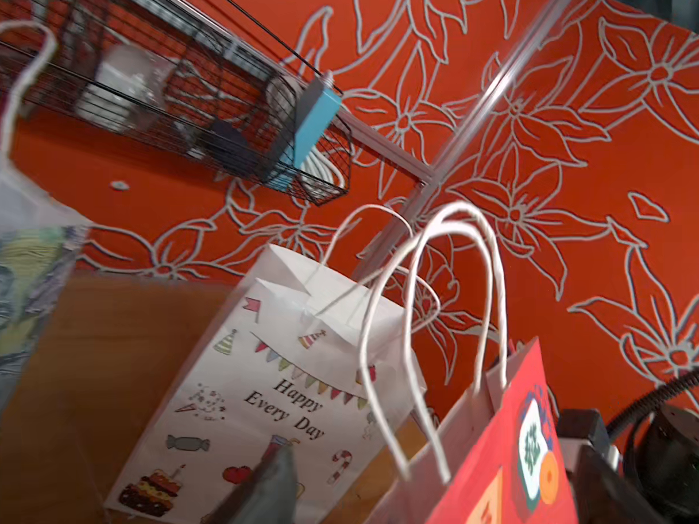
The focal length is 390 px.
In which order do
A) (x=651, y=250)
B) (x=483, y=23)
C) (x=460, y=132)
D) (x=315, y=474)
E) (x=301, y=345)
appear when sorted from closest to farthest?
1. (x=301, y=345)
2. (x=315, y=474)
3. (x=651, y=250)
4. (x=483, y=23)
5. (x=460, y=132)

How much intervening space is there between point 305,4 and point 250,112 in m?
0.17

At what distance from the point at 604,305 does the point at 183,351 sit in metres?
0.73

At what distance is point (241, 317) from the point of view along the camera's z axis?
1.322ft

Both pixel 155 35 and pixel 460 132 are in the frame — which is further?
pixel 460 132

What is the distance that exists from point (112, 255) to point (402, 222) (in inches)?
23.69

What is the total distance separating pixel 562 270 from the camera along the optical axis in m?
0.73

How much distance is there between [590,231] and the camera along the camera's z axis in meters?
0.70

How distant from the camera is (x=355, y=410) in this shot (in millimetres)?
428

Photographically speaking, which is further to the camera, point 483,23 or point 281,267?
point 483,23

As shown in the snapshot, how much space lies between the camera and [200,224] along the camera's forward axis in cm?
75.2

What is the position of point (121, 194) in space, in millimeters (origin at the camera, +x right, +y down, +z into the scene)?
(-327, -95, 656)

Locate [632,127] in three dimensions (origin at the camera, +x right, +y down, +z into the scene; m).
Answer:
(0.566, -0.253, 0.669)

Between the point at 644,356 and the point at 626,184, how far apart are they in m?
0.31

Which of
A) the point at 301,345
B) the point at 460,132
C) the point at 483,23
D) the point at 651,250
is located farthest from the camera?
the point at 460,132

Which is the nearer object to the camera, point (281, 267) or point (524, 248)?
point (281, 267)

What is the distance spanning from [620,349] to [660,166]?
337 millimetres

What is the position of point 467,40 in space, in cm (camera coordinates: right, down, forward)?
(25.5, -44.9, 78.4)

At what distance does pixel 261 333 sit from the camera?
409 millimetres

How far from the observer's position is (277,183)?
592 millimetres

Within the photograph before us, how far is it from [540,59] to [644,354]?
2.157ft

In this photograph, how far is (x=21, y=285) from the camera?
0.30 m

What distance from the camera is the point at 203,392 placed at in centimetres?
42.4
